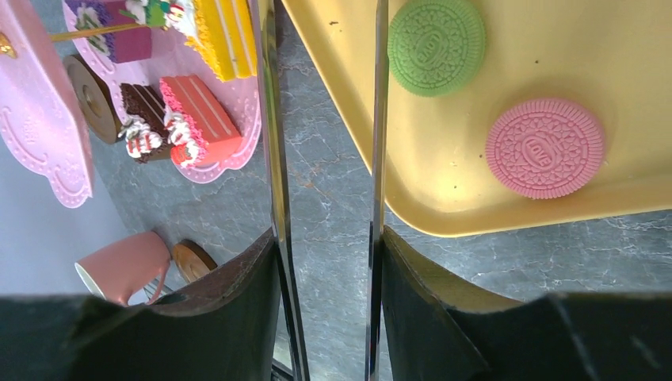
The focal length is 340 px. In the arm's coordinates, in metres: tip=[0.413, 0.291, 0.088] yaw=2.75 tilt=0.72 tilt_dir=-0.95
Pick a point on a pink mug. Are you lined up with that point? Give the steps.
Pink mug: at (115, 271)
Where the gripper would land if it went straight down: (403, 172)
Offset right in the image ≈ -0.375 m
Offset up in the image ≈ -0.235 m
Image right, in the arm's axes = (cos(yaw), sin(yaw)) = (cos(2.75), sin(2.75)) = (-0.924, 0.382)
Image up, in the arm's axes = (-sin(yaw), cos(yaw)) = (-0.382, -0.924)
Move = offset right * image right + offset up * image up = -0.375 * (-0.924, 0.382) + (-0.235) * (-0.382, -0.924) = (0.436, 0.074) m
New position = tip + move = (0.413, 0.291) + (0.436, 0.074) = (0.849, 0.365) m
Distance to move = sqrt(0.436^2 + 0.074^2) = 0.442 m
Lined up (within 0.02 m)? 0.442 >= 0.02, so no
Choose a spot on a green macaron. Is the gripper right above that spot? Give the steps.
Green macaron: at (437, 28)
Where the gripper would land if it went straight down: (403, 172)
Offset right in the image ≈ 0.013 m
Offset up in the image ≈ 0.077 m
Image right, in the arm's axes = (cos(yaw), sin(yaw)) = (cos(2.75), sin(2.75)) = (-0.924, 0.382)
Image up, in the arm's axes = (-sin(yaw), cos(yaw)) = (-0.382, -0.924)
Move = offset right * image right + offset up * image up = 0.013 * (-0.924, 0.382) + 0.077 * (-0.382, -0.924) = (-0.041, -0.066) m
New position = tip + move = (0.413, 0.291) + (-0.041, -0.066) = (0.372, 0.225) m
Distance to move = sqrt((-0.041)^2 + (-0.066)^2) = 0.078 m
Lined up (within 0.02 m)? 0.078 >= 0.02, so no
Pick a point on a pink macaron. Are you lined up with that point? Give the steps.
Pink macaron: at (544, 146)
Where the gripper would land if it went straight down: (403, 172)
Offset right in the image ≈ 0.066 m
Offset up in the image ≈ 0.034 m
Image right, in the arm's axes = (cos(yaw), sin(yaw)) = (cos(2.75), sin(2.75)) = (-0.924, 0.382)
Image up, in the arm's axes = (-sin(yaw), cos(yaw)) = (-0.382, -0.924)
Move = offset right * image right + offset up * image up = 0.066 * (-0.924, 0.382) + 0.034 * (-0.382, -0.924) = (-0.074, -0.006) m
New position = tip + move = (0.413, 0.291) + (-0.074, -0.006) = (0.339, 0.285) m
Distance to move = sqrt((-0.074)^2 + (-0.006)^2) = 0.074 m
Lined up (within 0.02 m)? 0.074 >= 0.02, so no
